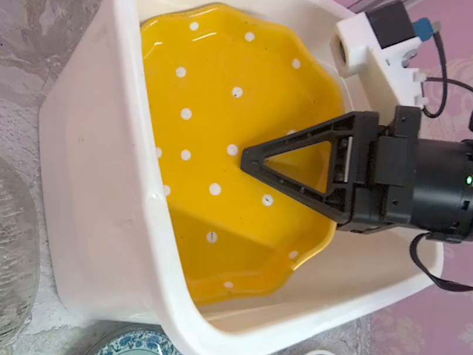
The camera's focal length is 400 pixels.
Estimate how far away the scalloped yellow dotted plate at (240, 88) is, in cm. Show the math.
Actual size ≈ 18.8 cm
Opposite edges: (231, 7), (275, 290)
Apparent size = √((275 − 231)² + (290 − 7)²) = 286 px
Depth = focal length × actual size / apparent size = 400 × 18.8 / 286 = 26.3 cm
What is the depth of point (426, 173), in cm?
23.6
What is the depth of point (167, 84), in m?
0.288
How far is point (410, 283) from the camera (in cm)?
31.7
